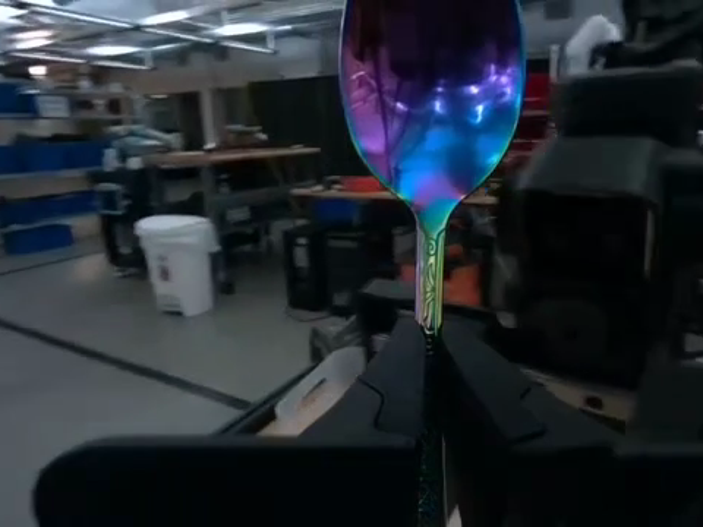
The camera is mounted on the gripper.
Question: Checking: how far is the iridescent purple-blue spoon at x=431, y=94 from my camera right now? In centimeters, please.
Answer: Roughly 10 centimeters

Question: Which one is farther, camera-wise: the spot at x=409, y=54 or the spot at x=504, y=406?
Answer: The spot at x=409, y=54

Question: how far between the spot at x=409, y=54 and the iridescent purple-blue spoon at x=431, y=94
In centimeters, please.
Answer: Roughly 1 centimeter

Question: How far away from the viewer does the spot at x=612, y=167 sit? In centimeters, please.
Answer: Roughly 14 centimeters

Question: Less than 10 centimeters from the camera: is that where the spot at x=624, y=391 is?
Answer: No

